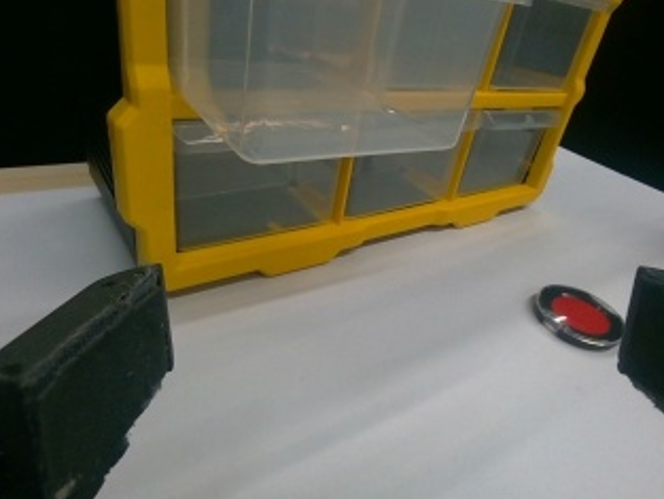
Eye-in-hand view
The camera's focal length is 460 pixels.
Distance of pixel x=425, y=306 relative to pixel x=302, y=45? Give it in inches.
8.0 inches
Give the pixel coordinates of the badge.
x=580, y=315
